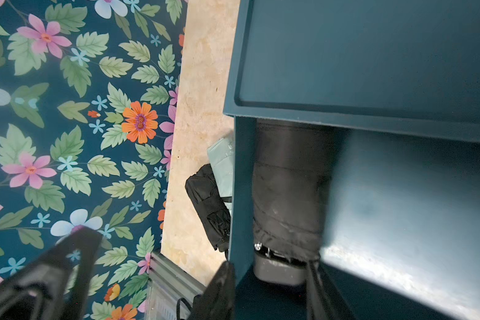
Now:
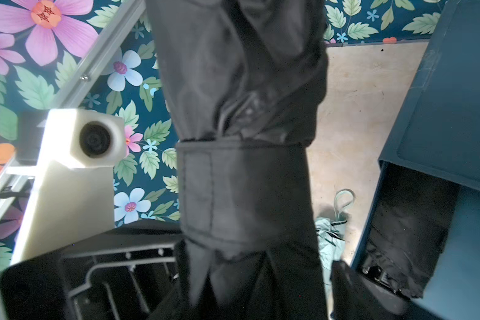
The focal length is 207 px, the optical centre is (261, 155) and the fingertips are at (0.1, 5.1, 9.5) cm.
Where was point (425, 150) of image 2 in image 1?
[262, 85]
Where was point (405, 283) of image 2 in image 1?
[291, 252]
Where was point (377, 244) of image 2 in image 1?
[255, 218]
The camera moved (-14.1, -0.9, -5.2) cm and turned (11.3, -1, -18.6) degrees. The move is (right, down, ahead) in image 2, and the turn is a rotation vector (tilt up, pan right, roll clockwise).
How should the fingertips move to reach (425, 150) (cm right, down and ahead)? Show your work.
In image 1: (262, 85)
Lens distortion: small
Without the rotation = (262, 85) rotated by (-11.3, 1, 18.6) degrees = (280, 132)
Shift in x = 280 - 425 = -145 px
Pixels from centre = 280 - 261 = 19 px
Depth = (focal length · move right - pixels from centre · move ahead) / shift = (207 · (-14.1) - 19 · (-5.2)) / (-145) = (-2918.7 - (-98.8)) / (-145) = -2819.9 / (-145) = 19.4 cm
Right of the camera = (x - centre x) · depth / focal length = (425 - 261) · 19.4 / 207 = 15.4 cm
Down from the camera = (y - centre y) · depth / focal length = (150 - 155) · 19.4 / 207 = -0.5 cm
From the fingertips = (right, down, depth) - fingertips = (15.4, -0.5, 19.4) - (0.1, 5.1, 9.5) = (15.3, -5.6, 9.9) cm
Between the fingers? no
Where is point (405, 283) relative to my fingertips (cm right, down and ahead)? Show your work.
In image 1: (291, 252)
Lens distortion: small
Without the rotation = (291, 252) rotated by (-11.3, 1, 18.6) degrees = (255, 313)
Shift in x = 255 - 405 = -150 px
Pixels from centre = 255 - 261 = -6 px
Depth = (focal length · move right - pixels from centre · move ahead) / shift = (207 · (-14.1) - (-6) · (-5.2)) / (-150) = (-2918.7 - 31.2) / (-150) = -2949.9 / (-150) = 19.7 cm
Right of the camera ≈ 13.7 cm
Down from the camera ≈ 11.4 cm
From the fingertips = (right, down, depth) - fingertips = (13.7, 11.4, 19.7) - (0.1, 5.1, 9.5) = (13.6, 6.3, 10.2) cm
Between the fingers? no
